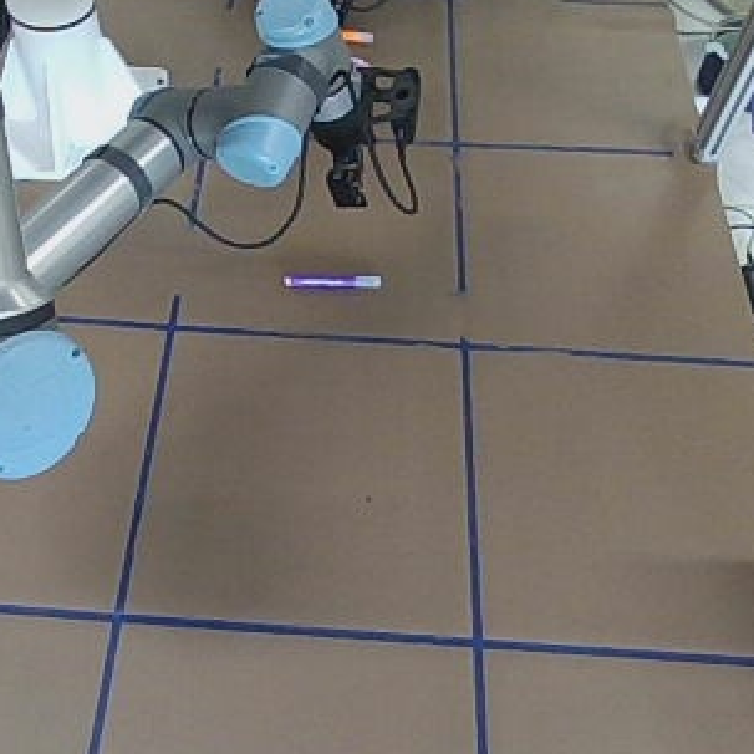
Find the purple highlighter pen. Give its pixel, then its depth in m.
(297, 279), 1.292 m
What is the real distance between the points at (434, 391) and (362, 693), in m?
0.40
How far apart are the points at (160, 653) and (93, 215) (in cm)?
47.5
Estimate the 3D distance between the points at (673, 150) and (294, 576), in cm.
92.4
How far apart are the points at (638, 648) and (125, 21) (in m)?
1.31
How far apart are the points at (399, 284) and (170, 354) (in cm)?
33.6
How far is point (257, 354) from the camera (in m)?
1.23
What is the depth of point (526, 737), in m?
0.95
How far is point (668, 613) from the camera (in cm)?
102.8
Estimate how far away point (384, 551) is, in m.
1.07
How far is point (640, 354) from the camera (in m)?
1.23
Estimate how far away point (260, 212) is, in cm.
138.1
